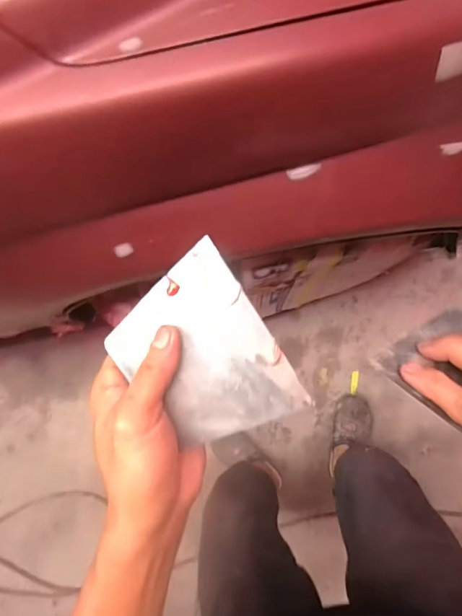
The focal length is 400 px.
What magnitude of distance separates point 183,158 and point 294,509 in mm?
1054

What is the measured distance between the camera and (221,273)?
27.2 centimetres

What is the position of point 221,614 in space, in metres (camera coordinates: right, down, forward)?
(-0.013, 0.428, 0.564)

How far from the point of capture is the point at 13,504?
4.382 ft

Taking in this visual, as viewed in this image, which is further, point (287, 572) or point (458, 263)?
point (458, 263)

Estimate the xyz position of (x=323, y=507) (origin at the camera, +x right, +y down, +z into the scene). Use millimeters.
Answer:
(266, 573, 1163)

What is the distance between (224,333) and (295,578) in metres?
0.558

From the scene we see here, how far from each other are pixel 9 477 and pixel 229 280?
140.0cm

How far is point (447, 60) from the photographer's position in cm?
36.9

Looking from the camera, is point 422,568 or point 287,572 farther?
point 287,572

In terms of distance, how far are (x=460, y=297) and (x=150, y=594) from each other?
123.5 cm

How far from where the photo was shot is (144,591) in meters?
0.270

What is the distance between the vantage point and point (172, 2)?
32.6 cm

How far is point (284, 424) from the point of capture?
1.241 m

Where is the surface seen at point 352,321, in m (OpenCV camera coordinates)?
(0.379, 0.042, 1.261)

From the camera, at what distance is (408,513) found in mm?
612

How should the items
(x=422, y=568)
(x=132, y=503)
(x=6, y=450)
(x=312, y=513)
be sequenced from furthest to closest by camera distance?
(x=6, y=450) > (x=312, y=513) > (x=422, y=568) > (x=132, y=503)

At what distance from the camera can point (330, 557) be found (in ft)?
3.647

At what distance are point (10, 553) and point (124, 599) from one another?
140.5cm

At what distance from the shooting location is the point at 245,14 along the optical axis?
338 mm

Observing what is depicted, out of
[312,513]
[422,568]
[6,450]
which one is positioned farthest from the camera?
[6,450]

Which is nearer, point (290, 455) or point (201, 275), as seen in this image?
point (201, 275)

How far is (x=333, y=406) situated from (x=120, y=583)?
1.046 metres
